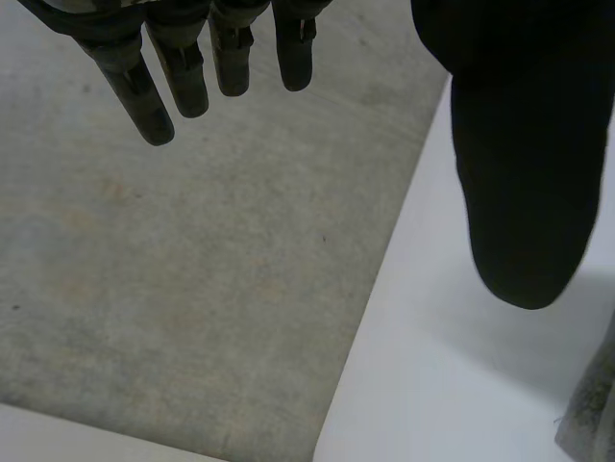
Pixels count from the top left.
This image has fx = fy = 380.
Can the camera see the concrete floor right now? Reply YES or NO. YES
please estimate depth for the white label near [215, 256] No white label in this image
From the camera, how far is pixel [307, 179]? 574 mm
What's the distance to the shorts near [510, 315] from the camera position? No shorts in view
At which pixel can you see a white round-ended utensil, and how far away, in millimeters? Can't see any white round-ended utensil
